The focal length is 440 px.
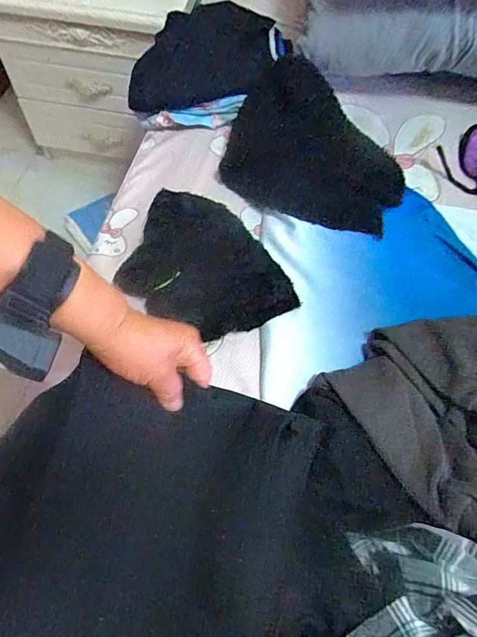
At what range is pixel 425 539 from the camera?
0.346 meters

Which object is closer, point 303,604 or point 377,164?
point 303,604

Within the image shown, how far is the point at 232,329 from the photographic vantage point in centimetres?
51.7

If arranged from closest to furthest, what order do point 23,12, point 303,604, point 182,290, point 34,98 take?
point 303,604
point 182,290
point 23,12
point 34,98

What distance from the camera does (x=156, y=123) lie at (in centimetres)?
71.0

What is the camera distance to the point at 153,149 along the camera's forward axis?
70.2 cm

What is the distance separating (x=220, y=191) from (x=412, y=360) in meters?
0.355

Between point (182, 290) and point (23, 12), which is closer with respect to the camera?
point (182, 290)

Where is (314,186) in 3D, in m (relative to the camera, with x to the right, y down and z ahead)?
(0.115, -0.199, 0.659)

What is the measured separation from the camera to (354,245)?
0.564 metres

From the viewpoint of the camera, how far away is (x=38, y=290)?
12.05 inches

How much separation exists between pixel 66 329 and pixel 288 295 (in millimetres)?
275

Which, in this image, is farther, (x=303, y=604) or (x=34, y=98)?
(x=34, y=98)

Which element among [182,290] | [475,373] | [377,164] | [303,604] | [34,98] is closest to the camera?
[303,604]

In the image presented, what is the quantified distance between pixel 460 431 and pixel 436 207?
362mm

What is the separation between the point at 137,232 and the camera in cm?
61.7

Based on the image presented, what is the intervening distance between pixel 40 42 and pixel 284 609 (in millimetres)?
1182

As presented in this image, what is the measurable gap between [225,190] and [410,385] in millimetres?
370

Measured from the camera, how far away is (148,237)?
54.2cm

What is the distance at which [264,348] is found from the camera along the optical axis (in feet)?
1.672

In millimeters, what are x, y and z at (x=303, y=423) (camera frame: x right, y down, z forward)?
(64, 101, 424)

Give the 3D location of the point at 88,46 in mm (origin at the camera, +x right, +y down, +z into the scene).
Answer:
(-335, -608, 980)

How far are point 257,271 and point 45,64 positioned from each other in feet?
2.951
